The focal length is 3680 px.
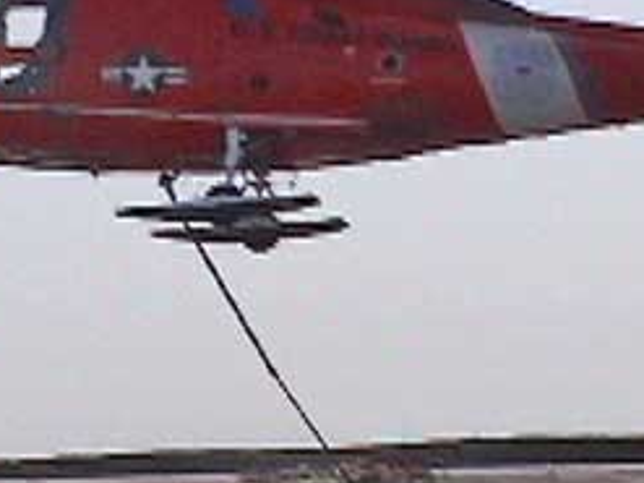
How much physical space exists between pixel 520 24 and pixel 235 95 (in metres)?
3.15

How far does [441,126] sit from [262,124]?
76.7 inches

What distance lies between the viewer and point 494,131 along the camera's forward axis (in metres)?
39.8

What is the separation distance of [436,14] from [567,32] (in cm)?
142

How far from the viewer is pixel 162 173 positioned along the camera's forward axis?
4053cm

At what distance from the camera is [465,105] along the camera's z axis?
39.5 metres

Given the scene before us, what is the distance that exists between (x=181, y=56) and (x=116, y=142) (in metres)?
1.20

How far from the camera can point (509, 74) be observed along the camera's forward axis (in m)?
39.2

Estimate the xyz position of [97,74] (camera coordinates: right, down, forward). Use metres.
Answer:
(-2.40, -1.79, 39.47)

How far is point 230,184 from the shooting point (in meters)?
39.6

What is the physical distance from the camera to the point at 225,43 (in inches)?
1560

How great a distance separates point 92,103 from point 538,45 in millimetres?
4819

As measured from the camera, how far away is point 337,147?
4025 cm

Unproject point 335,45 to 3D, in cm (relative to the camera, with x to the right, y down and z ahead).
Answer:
(14, -210, 3950)

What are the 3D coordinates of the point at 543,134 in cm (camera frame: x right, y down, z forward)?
(239, -115, 3966)

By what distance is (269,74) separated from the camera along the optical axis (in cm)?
3961

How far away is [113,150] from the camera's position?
40.0 metres

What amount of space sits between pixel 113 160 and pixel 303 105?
7.29 ft
